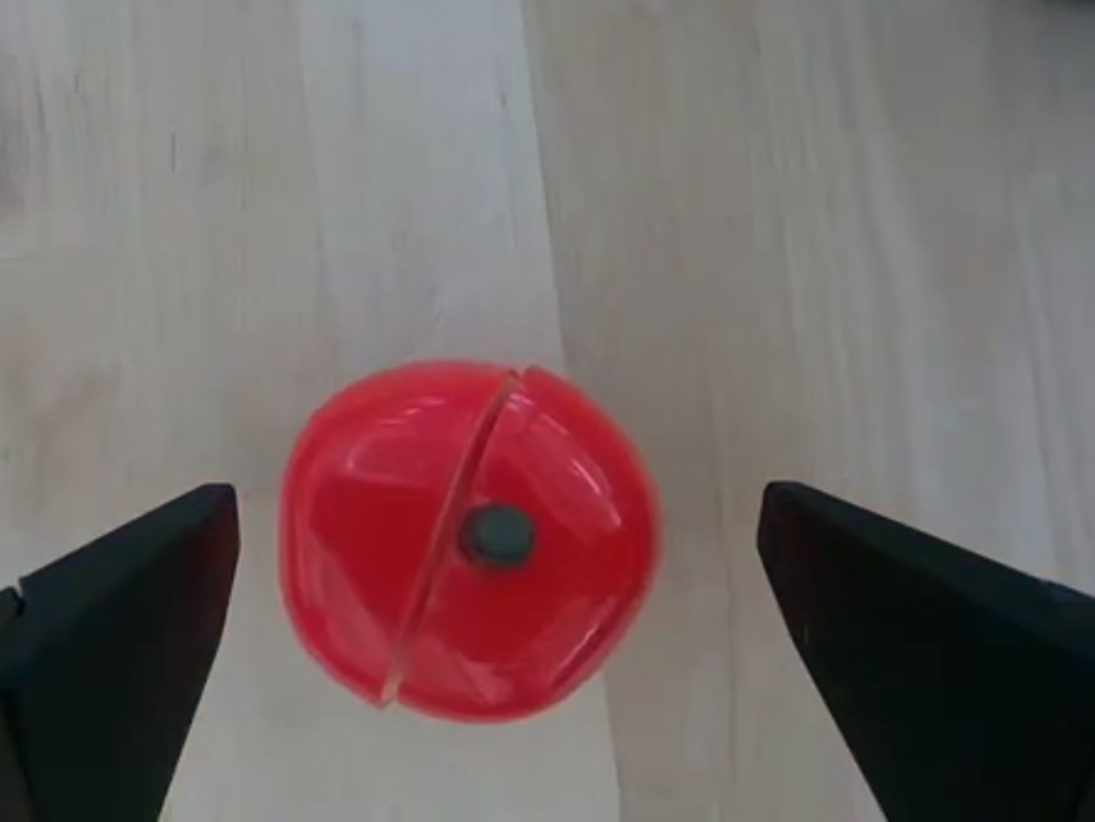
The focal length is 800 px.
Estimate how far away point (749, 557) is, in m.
0.158
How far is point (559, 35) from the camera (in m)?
0.158
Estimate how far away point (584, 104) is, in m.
0.158
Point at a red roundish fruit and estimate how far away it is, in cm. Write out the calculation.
Position in the image: (471, 540)
Edge pixels: (468, 363), (468, 717)
Apparent size = 717 − 363 = 354 px
Actual size ≈ 5.2 cm
Depth = focal length × actual size / apparent size = 800 × 5.2 / 354 = 11.8 cm
